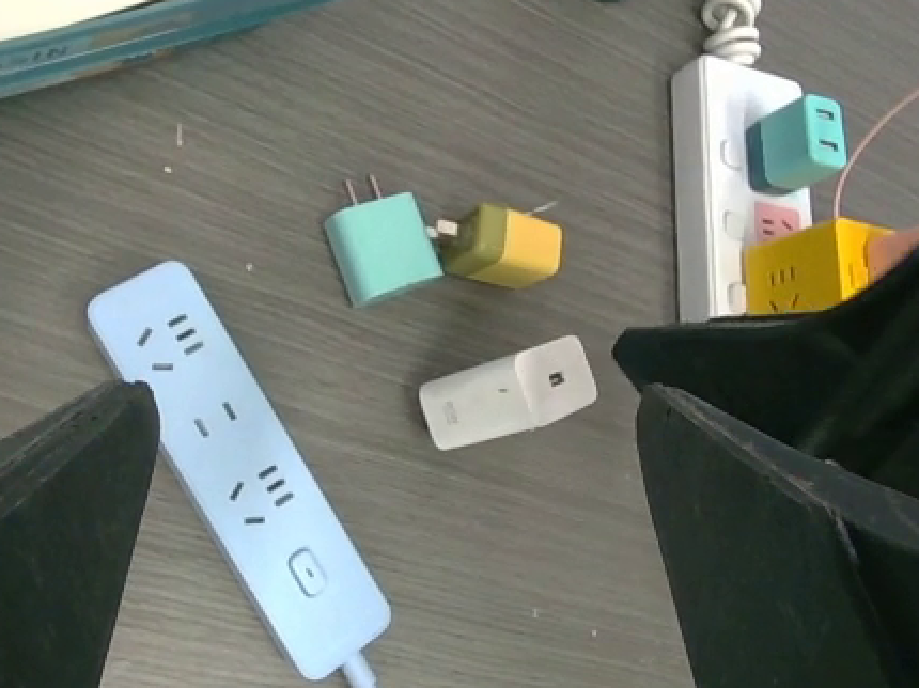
> Figure out the length of the white power strip located at 229,449.
a: 0.37 m
b: 1.65 m
c: 0.78 m
d: 0.17 m
d
> Tell me how wide the white power strip located at 229,449 is.
a: 0.04 m
b: 0.03 m
c: 0.02 m
a
> Which is at less depth: the yellow cube adapter located at 501,246 or the white power strip located at 229,449?
a: the yellow cube adapter
b: the white power strip
b
